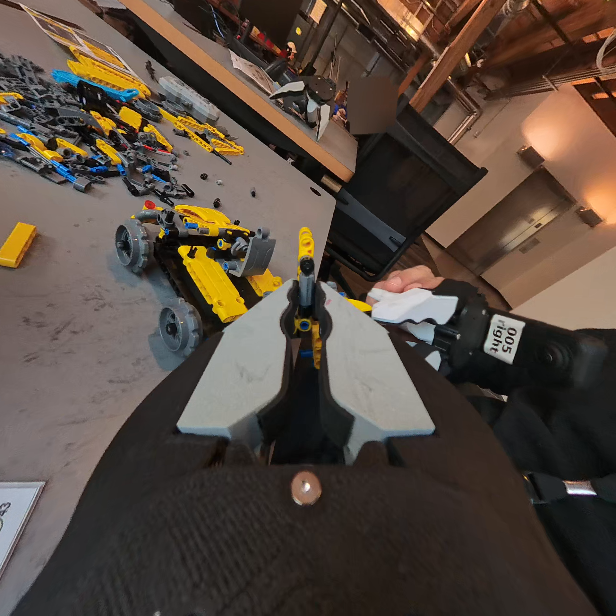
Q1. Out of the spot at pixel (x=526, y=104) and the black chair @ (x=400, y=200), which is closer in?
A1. black chair @ (x=400, y=200)

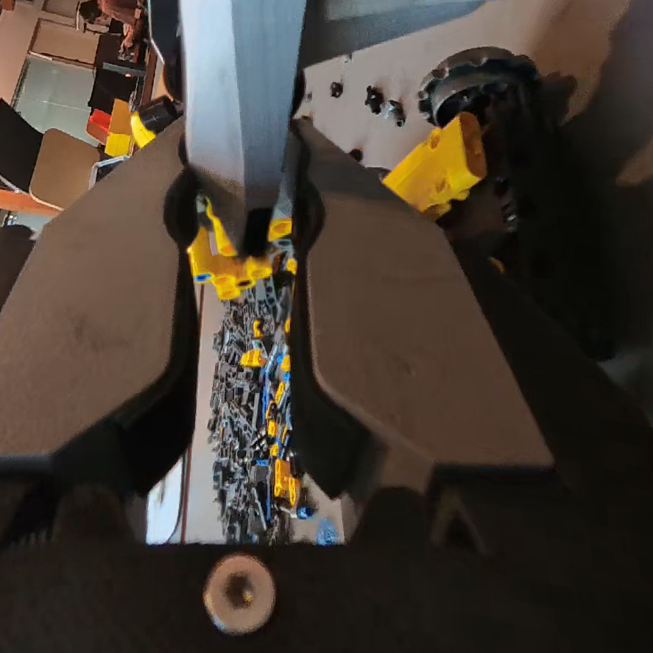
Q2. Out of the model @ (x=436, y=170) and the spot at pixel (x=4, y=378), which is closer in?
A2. spot at pixel (x=4, y=378)

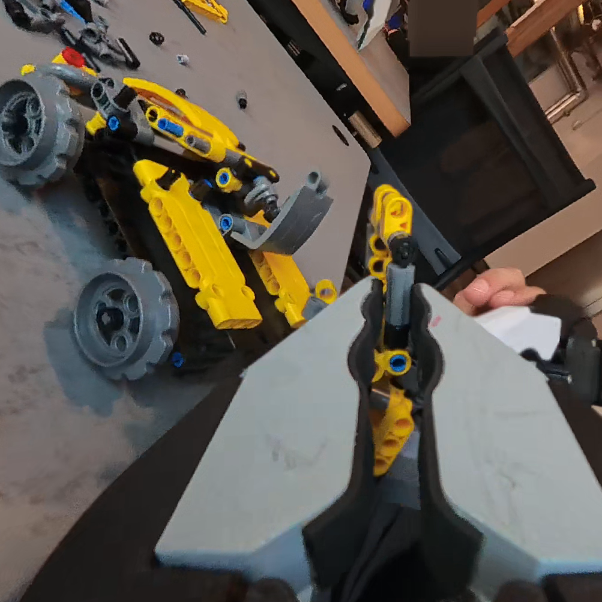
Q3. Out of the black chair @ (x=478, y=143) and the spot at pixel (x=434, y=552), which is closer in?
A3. spot at pixel (x=434, y=552)

